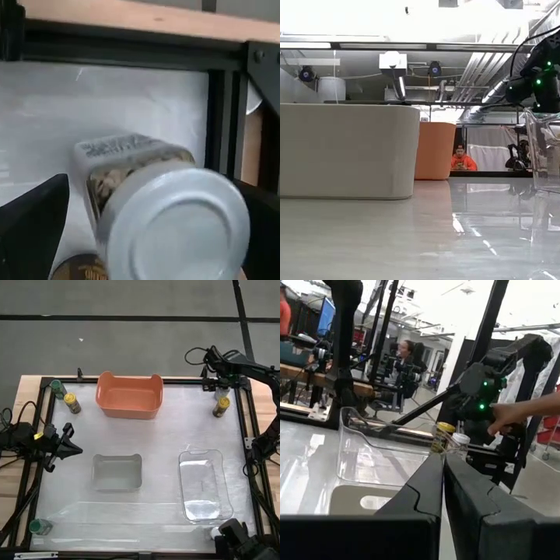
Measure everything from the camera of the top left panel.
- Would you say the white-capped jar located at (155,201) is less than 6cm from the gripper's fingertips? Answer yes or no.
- Yes.
